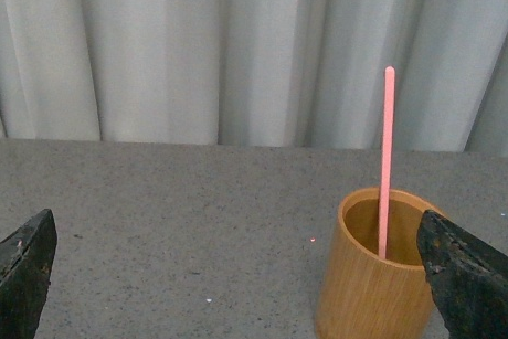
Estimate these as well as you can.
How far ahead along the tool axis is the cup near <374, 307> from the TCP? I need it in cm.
Around 12.3 centimeters forward.
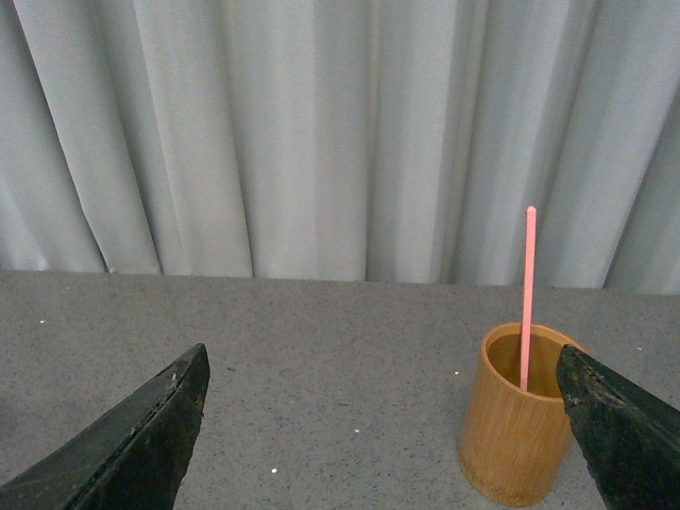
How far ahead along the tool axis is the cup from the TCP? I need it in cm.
Around 12.3 centimeters forward.
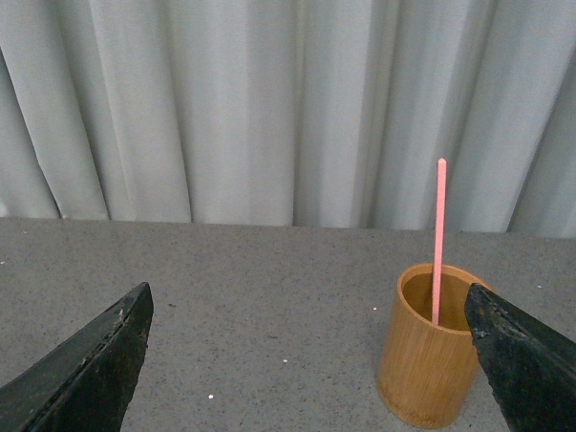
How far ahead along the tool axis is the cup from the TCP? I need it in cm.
Around 12.3 centimeters forward.
